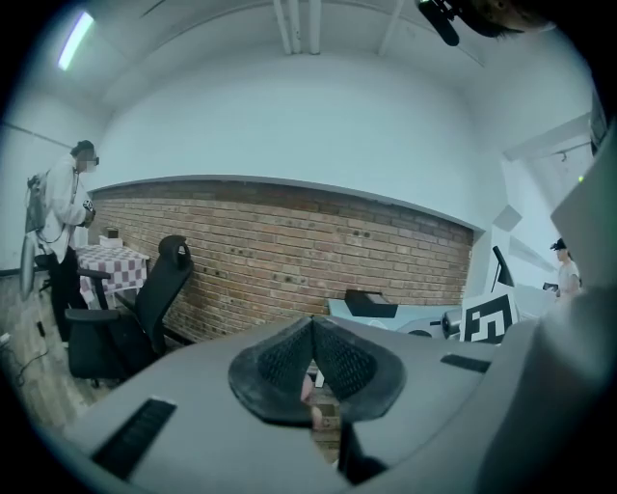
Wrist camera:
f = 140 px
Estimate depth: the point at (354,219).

88.8 cm

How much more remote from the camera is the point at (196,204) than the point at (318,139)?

16.1 cm

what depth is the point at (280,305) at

90.6 cm

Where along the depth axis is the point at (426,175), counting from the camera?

73.2 cm

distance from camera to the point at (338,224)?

89.0 cm

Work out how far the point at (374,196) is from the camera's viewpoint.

77.7 cm

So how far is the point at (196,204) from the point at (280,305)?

95.1 cm

